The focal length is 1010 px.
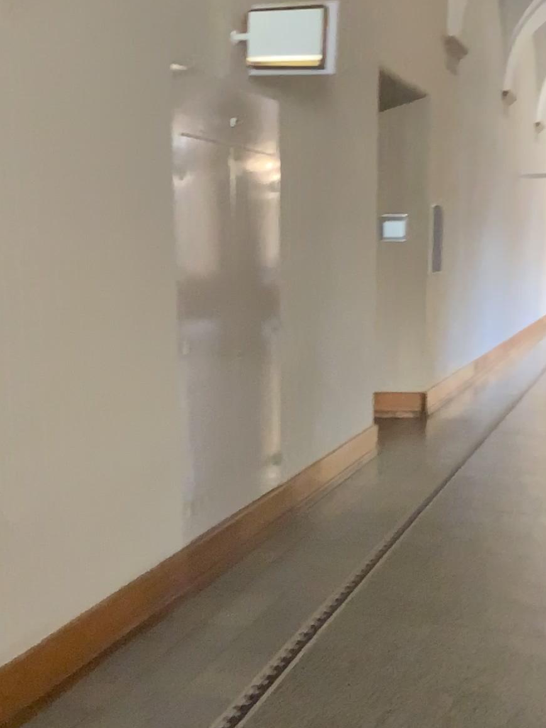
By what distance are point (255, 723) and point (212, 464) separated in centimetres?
163

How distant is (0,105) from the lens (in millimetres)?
3103

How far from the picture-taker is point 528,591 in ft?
14.2

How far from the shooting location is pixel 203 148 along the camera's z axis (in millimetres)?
4389

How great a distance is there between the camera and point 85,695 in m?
3.37

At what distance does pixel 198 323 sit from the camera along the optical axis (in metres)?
4.37

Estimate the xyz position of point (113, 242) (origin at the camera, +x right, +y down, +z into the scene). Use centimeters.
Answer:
(-58, -44, 371)

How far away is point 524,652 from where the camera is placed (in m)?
3.66

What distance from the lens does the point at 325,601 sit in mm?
4255

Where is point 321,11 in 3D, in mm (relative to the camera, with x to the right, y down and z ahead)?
(217, -1571, 4594)

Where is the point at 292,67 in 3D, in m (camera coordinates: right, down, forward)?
(0.09, -1.31, 4.56)

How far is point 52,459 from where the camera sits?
340 cm

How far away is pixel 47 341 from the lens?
336cm

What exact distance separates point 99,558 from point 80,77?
1.69m

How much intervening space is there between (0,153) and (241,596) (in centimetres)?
217
